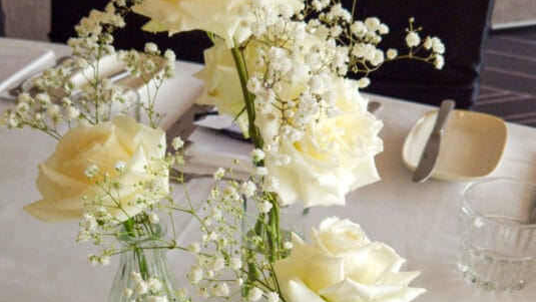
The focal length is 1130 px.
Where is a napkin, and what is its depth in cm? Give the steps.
Pixel: (217, 154)
Opposite edges: (185, 146), (251, 162)
Size in the image = √((251 − 185)² + (162 − 146)²) = 68 px
Actual size ≈ 7.4 cm
Distance from the camera = focal length × actual size / size in the image = 1130 × 7.4 / 68 = 123.0 cm
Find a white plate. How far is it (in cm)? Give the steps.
Pixel: (460, 144)
Opposite edges: (403, 147), (506, 142)
Size in the image = √((506 − 403)² + (147 − 142)²) = 103 px
Actual size ≈ 11.6 cm
Distance from the camera = focal length × actual size / size in the image = 1130 × 11.6 / 103 = 127.3 cm
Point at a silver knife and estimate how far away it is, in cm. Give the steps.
Pixel: (433, 143)
Opposite edges: (419, 181), (449, 100)
Size in the image = √((449 − 419)² + (181 − 100)²) = 86 px
Actual size ≈ 9.3 cm
Distance from the camera = focal length × actual size / size in the image = 1130 × 9.3 / 86 = 122.2 cm
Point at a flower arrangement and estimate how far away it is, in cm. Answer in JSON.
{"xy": [282, 126], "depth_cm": 80.1}
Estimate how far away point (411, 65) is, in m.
1.55
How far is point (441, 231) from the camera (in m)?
1.14
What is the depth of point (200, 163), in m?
1.22
